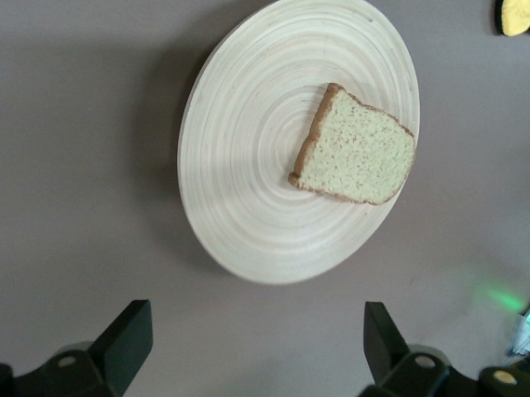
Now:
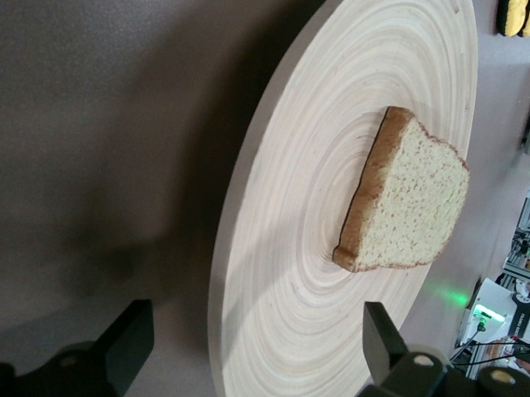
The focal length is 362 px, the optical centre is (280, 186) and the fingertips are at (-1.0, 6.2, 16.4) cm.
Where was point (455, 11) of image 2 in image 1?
[370, 20]
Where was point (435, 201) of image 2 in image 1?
[379, 155]
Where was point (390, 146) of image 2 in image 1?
[325, 107]
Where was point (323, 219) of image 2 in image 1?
[276, 150]
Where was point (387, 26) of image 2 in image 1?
[305, 31]
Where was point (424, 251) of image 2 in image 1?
[372, 193]
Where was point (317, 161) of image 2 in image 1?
[264, 109]
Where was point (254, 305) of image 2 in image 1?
[219, 198]
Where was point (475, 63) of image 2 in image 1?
[407, 55]
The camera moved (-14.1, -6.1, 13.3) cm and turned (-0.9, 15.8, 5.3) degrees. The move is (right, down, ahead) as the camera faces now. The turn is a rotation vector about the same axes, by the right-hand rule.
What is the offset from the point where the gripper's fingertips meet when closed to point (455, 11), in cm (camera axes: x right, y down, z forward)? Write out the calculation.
Same point in image 1: (370, 20)
Lens distortion: small
Corrected for the turn = (370, 20) rotated by (0.9, -15.8, -5.3) degrees = (253, 14)
Shift in x = 253 - 455 = -202 px
Pixels from centre = 253 - 280 = -27 px
Depth = (focal length * move right - pixels from centre * move ahead) / shift = (362 * (-14.1) - (-27) * 13.3) / (-202) = (-5104.2 - (-359.1)) / (-202) = -4745.1 / (-202) = 23.5 cm
Right of the camera: about 11.5 cm
Down from the camera: about -11.5 cm
From the fingertips = (right, down, depth) - fingertips = (11.5, -11.5, 23.5) - (-1.0, 6.2, 16.4) = (12.5, -17.7, 7.1) cm
If I closed now, would that point be between the fingertips? no
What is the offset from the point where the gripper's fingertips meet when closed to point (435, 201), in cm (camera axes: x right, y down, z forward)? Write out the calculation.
Same point in image 1: (379, 155)
Lens distortion: small
Corrected for the turn = (379, 155) rotated by (0.9, -15.8, -5.3) degrees = (274, 146)
Shift in x = 274 - 435 = -161 px
Pixels from centre = 274 - 280 = -6 px
Depth = (focal length * move right - pixels from centre * move ahead) / shift = (362 * (-14.1) - (-6) * 13.3) / (-161) = (-5104.2 - (-79.8)) / (-161) = -5024.4 / (-161) = 31.2 cm
Right of the camera = (x - centre x) * depth / focal length = (435 - 280) * 31.2 / 362 = 13.4 cm
Down from the camera = (y - centre y) * depth / focal length = (201 - 186) * 31.2 / 362 = 1.3 cm
From the fingertips = (right, down, depth) - fingertips = (13.4, 1.3, 31.2) - (-1.0, 6.2, 16.4) = (14.4, -4.9, 14.8) cm
If I closed now, would that point be between the fingertips? no
